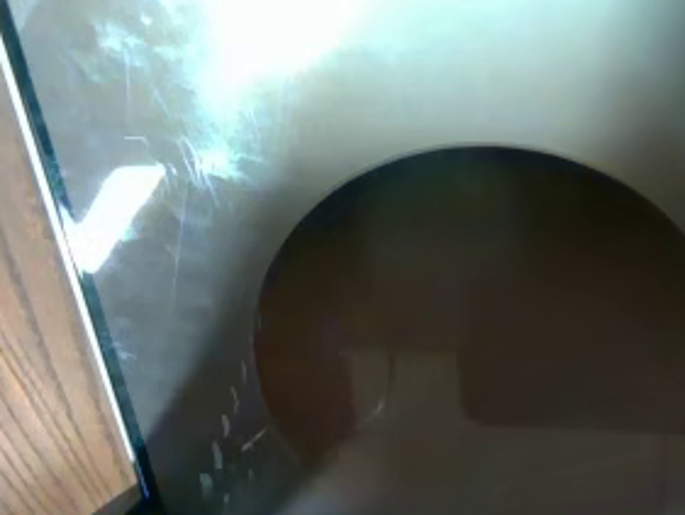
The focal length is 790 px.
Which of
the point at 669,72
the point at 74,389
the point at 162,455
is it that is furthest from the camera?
the point at 74,389

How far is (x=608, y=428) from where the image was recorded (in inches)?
2.91

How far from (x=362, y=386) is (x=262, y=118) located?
0.090 feet

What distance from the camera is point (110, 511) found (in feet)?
0.30

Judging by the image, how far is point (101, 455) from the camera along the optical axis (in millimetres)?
305

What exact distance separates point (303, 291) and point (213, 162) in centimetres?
1.4

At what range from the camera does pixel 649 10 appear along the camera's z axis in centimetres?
5.8

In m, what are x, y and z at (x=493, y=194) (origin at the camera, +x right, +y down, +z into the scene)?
(0.013, -0.005, 0.067)

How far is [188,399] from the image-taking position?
0.08m

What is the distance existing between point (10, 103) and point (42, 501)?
18.2 centimetres

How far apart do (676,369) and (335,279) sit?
0.03 metres

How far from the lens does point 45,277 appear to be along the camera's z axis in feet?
0.80

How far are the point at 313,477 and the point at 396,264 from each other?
26 millimetres

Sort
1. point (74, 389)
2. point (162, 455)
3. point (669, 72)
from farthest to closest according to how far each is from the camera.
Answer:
point (74, 389) → point (162, 455) → point (669, 72)

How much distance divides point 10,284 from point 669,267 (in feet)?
0.71

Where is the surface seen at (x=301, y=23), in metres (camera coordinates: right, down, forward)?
(-0.003, -0.019, 0.065)

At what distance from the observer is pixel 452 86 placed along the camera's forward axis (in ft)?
0.21

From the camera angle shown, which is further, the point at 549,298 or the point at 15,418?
the point at 15,418

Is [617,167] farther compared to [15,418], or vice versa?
[15,418]

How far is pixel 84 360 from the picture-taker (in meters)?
0.27

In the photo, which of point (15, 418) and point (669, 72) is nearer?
point (669, 72)

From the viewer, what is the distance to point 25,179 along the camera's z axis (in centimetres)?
22.0

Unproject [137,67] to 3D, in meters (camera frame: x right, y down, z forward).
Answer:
(-0.017, -0.016, 0.071)
